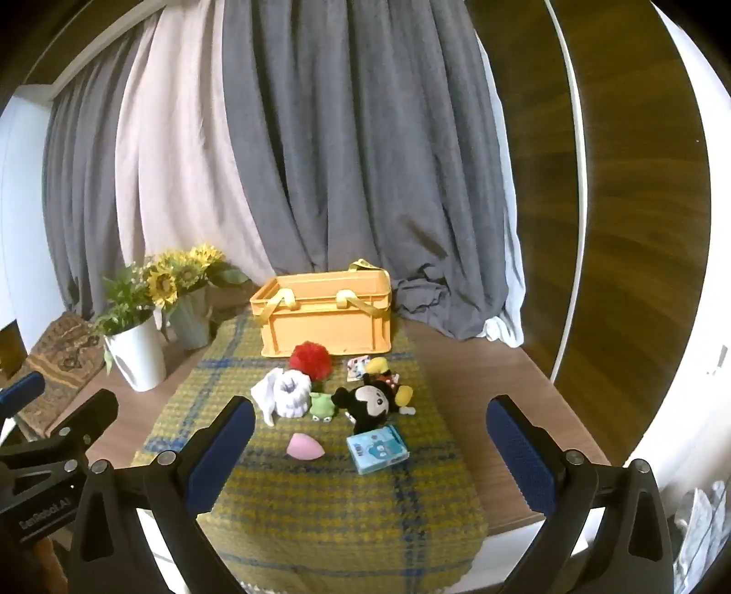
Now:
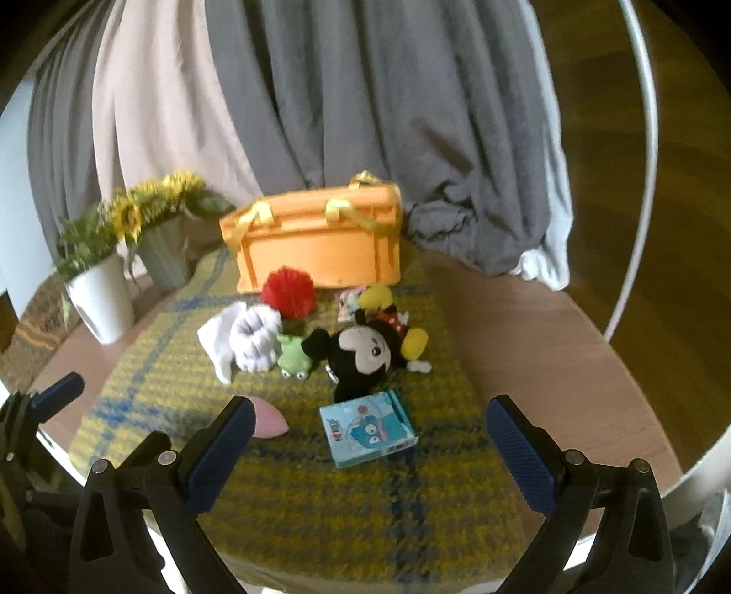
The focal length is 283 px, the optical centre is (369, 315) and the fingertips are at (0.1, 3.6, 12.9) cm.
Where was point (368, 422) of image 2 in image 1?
[378, 444]
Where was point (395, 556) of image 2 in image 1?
[401, 523]
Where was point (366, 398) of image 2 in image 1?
[375, 430]
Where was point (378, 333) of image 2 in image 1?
[379, 389]
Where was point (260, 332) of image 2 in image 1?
[298, 391]
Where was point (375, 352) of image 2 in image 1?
[379, 402]
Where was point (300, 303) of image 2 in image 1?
[321, 368]
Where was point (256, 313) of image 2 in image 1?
[290, 376]
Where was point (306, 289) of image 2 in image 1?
[325, 358]
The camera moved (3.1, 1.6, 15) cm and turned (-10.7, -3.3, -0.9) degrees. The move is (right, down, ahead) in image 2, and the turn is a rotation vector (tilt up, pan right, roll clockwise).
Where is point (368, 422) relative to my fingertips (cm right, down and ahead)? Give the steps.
In image 1: (378, 444)
Lens distortion: too large to triangulate
Estimated depth ≈ 21.9 cm
Right of the camera ≈ -0.1 cm
Down from the camera ≈ 8.8 cm
From the fingertips = (right, down, depth) - fingertips = (-0.1, 8.8, 21.9) - (0.1, 3.6, 12.9) = (-0.2, 5.2, 9.0) cm
Would the fingertips close on that exact spot? no
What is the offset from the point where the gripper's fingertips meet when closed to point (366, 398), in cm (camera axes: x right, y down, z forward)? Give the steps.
In image 1: (375, 430)
Lens distortion: too large to triangulate
Estimated depth ≈ 23.8 cm
Right of the camera ≈ -0.3 cm
Down from the camera ≈ 7.2 cm
From the fingertips = (right, down, depth) - fingertips = (-0.3, 7.2, 23.8) - (0.1, 3.6, 12.9) = (-0.4, 3.6, 10.9) cm
Would the fingertips close on that exact spot? no
